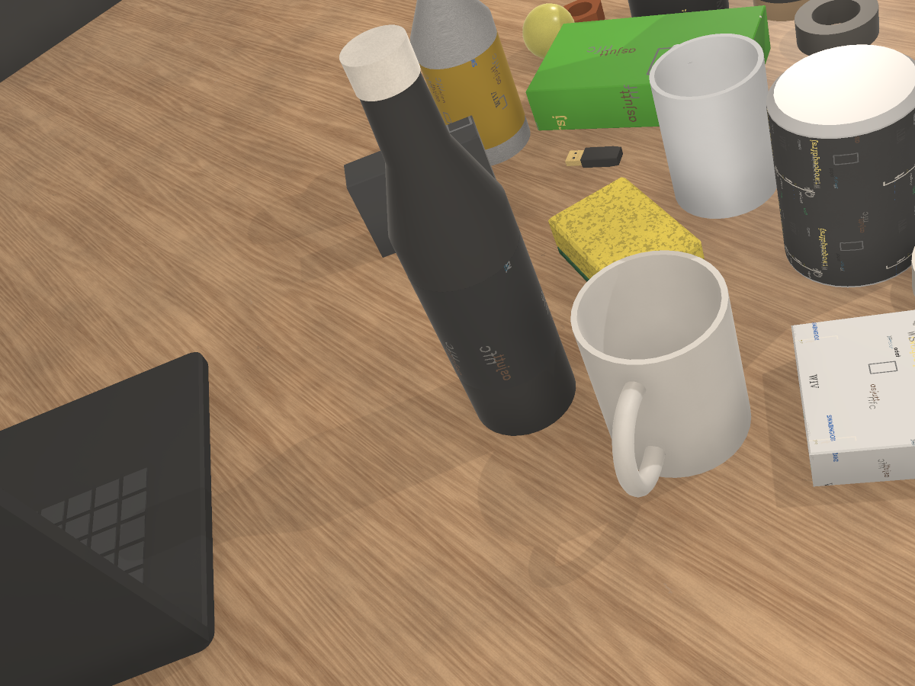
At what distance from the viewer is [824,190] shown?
49.0cm

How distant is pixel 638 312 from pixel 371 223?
236mm

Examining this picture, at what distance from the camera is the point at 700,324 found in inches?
19.67

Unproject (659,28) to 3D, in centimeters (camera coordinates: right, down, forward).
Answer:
(14.7, -22.8, 70.9)

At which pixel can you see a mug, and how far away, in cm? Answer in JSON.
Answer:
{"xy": [672, 387], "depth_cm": 44.1}

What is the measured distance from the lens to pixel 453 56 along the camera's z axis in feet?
2.172

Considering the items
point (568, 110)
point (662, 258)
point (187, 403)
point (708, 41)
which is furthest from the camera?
point (568, 110)

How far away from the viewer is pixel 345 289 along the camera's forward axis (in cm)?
68.3

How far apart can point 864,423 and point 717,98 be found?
0.204 meters

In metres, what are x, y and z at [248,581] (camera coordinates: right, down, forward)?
(-0.114, 0.131, 0.536)

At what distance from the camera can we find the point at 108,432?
0.643 meters

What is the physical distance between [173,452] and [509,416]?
22.1cm

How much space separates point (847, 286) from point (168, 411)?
0.421 m

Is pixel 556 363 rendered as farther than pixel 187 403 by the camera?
No

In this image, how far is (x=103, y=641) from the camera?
0.478 meters

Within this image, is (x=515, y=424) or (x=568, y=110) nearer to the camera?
(x=515, y=424)

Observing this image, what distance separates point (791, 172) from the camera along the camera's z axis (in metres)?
0.498

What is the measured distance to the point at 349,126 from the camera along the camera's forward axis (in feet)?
2.733
